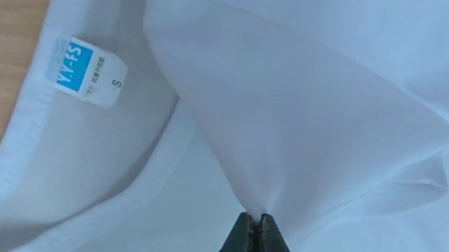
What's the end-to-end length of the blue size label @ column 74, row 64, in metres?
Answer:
0.021
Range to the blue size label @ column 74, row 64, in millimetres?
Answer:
197
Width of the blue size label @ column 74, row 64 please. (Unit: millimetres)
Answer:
11
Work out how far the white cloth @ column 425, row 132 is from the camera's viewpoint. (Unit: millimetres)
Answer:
255
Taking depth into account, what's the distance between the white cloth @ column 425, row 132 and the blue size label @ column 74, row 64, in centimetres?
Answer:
18.6
